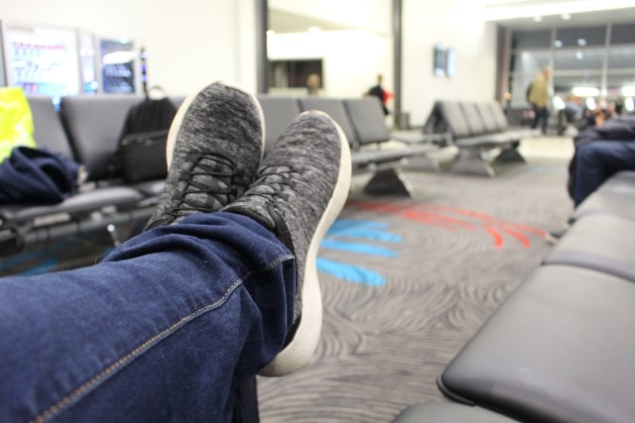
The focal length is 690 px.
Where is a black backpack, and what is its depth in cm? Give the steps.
Pixel: (144, 141)
Edges: (129, 181), (161, 98)
Size in the image = √((161 - 129)² + (181 - 98)²) = 89 px
Physical size ≈ 50.2 cm
Distance from the camera = focal length · physical size / size in the image = 690 · 50.2 / 89 = 389.2 cm
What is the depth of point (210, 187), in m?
2.001
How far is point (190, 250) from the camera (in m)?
1.598
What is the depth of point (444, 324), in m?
2.942
